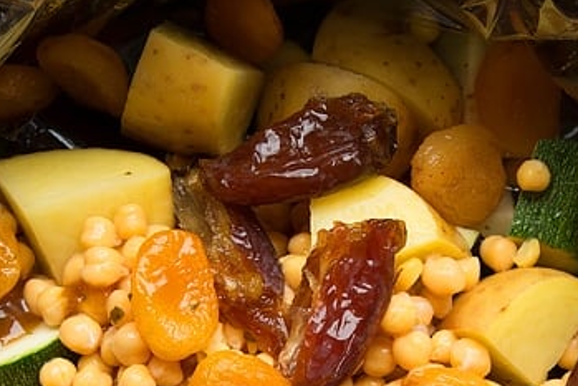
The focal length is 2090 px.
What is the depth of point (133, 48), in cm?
58.0
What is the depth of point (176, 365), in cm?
54.9
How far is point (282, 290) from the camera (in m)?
0.56
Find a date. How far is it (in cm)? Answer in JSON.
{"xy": [305, 153], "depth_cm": 55.0}
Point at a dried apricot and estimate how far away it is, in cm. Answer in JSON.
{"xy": [174, 294], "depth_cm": 54.0}
